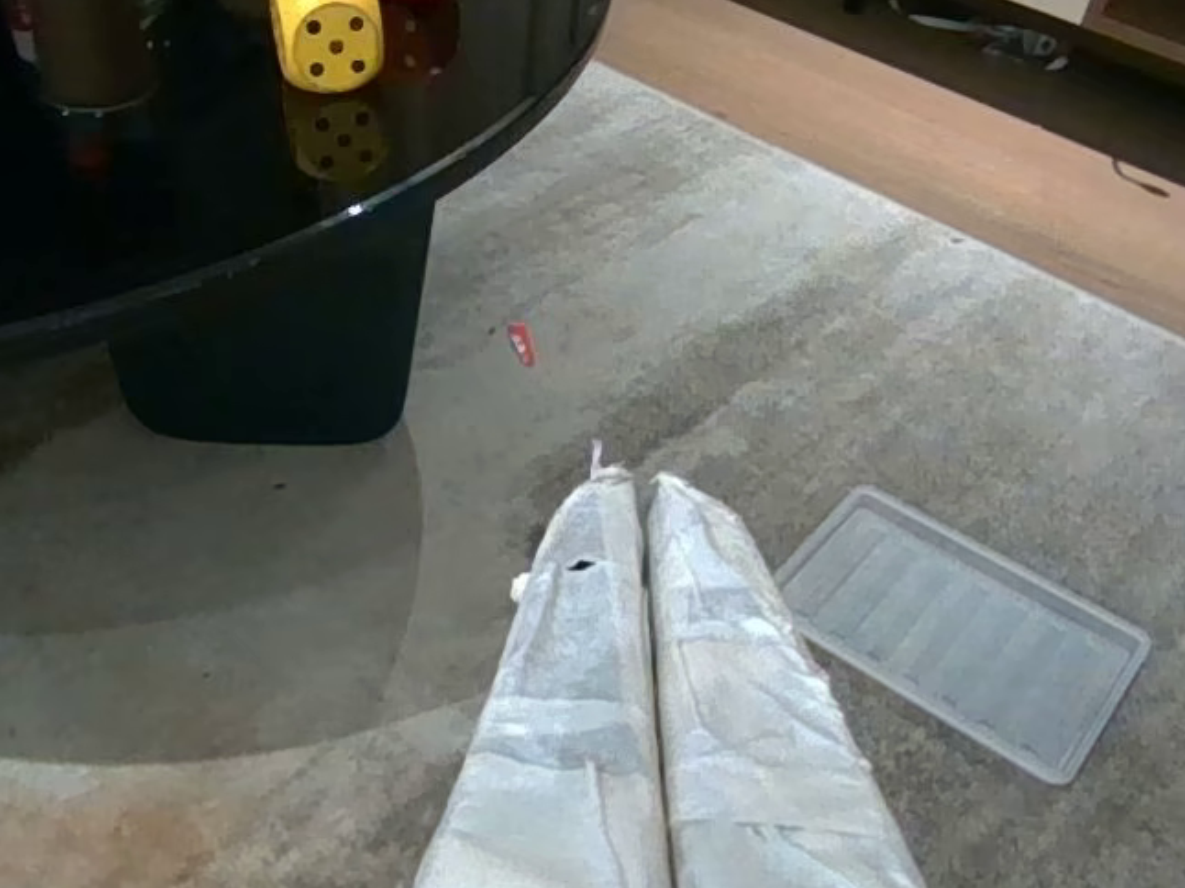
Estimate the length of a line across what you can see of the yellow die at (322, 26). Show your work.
Physical size ~ 5.4 cm
Edges: (274, 29), (380, 23)
Size in pixels = sqrt((380 - 274)**2 + (29 - 23)**2) = 106 px
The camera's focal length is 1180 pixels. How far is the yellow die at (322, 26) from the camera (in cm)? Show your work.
Distance from the camera = focal length * physical size / size in pixels = 1180 * 5.4 / 106 = 60.1 cm
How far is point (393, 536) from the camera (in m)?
1.009
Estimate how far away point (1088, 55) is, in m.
1.669
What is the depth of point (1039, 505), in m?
1.057
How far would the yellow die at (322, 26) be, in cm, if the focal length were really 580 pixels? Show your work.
Distance from the camera = focal length * physical size / size in pixels = 580 * 5.4 / 106 = 29.5 cm
